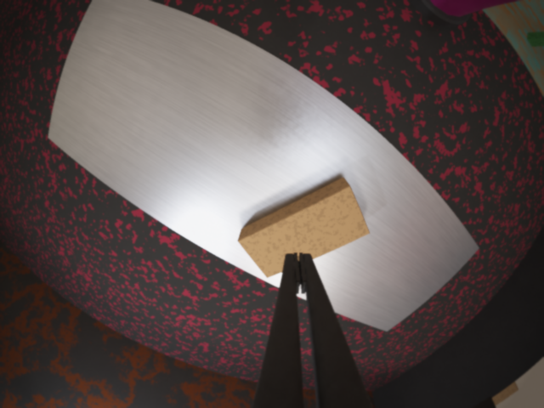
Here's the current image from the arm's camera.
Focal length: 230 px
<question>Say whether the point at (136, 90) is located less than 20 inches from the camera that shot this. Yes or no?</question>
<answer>Yes.</answer>
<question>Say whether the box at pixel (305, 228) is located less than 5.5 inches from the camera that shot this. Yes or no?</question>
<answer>No.</answer>
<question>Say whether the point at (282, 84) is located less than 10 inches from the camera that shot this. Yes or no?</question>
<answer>Yes.</answer>
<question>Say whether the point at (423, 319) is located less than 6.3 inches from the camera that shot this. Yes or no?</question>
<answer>No.</answer>
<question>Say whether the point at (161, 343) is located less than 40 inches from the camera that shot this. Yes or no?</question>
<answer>Yes.</answer>
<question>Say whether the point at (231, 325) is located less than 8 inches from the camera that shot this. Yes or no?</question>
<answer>No.</answer>
